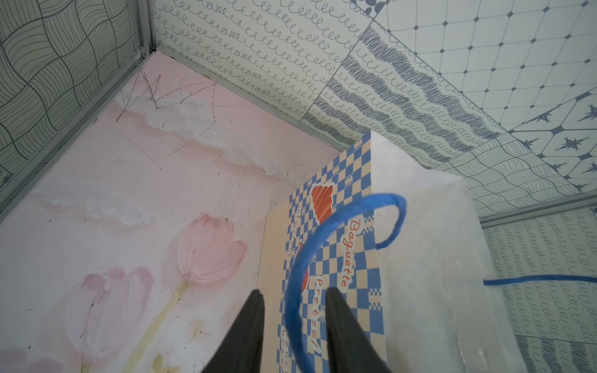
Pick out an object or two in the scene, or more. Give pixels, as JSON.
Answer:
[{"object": "blue cord handle", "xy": [322, 232]}]

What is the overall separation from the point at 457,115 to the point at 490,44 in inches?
5.77

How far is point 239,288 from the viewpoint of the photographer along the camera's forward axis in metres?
0.35

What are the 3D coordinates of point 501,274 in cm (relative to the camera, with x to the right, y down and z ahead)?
(71.7, 30.2, 72.2)

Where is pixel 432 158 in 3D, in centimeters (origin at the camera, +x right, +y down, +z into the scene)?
(40.0, -6.2, 60.4)

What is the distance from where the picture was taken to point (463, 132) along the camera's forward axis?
512 millimetres

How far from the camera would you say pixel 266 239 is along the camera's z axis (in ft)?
1.27

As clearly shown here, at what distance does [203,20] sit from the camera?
1.383 ft

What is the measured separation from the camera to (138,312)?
28.4 cm

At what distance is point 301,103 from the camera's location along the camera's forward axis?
53.6 cm

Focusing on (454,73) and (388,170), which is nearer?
(388,170)

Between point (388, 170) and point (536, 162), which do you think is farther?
point (536, 162)

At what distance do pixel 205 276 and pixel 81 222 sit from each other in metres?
0.18

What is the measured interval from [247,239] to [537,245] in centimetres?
92.0

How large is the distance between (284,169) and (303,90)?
187mm

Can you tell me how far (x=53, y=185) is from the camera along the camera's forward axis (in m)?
0.29

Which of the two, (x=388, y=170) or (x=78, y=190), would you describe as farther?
(x=78, y=190)

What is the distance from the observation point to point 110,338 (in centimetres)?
26.3
